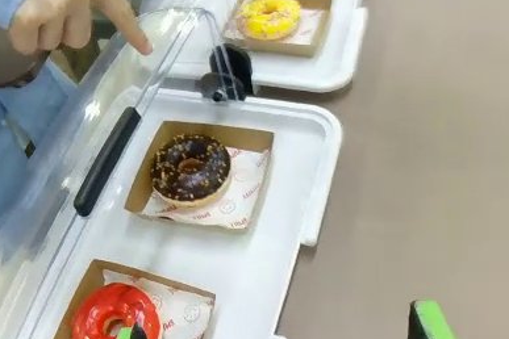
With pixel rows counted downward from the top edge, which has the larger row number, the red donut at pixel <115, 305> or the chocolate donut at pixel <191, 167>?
the red donut
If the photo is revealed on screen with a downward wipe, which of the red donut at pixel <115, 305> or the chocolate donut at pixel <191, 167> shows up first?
the chocolate donut
